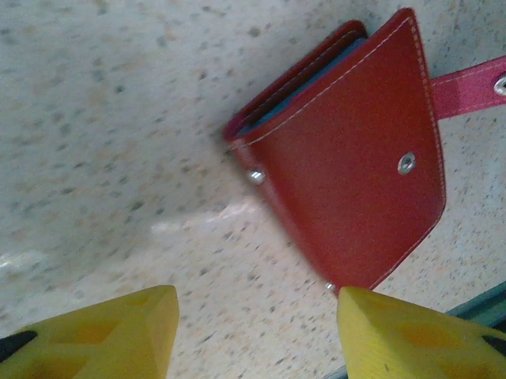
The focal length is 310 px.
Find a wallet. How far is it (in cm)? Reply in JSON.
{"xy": [348, 158], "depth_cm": 11.3}
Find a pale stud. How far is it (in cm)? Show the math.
Location: (405, 163)
Opposite edges: (398, 172), (414, 155)
Size in the image = √((414 - 398)² + (172 - 155)²) = 23 px
Real size ≈ 1.0 cm
Depth = focal length × real size / size in the image = 310 × 1.0 / 23 = 13.5 cm
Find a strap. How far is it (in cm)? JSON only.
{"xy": [474, 83], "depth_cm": 12.3}
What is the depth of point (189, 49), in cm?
9.5
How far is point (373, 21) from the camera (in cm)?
12.1
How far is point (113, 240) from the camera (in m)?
0.10
